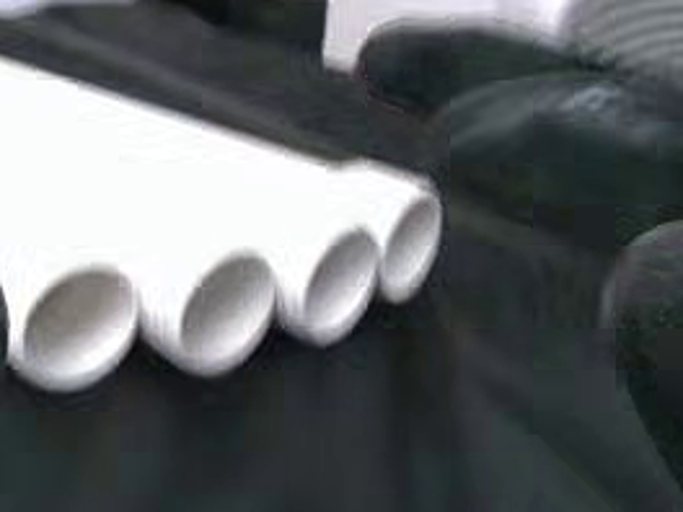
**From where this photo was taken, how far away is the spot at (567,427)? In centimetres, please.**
34.3 centimetres

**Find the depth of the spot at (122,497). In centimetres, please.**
28.6 centimetres

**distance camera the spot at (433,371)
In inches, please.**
14.4 inches

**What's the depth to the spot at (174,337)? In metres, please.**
0.342 metres

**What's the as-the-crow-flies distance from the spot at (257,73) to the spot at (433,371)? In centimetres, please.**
34.1 centimetres

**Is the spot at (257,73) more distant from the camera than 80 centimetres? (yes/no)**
no

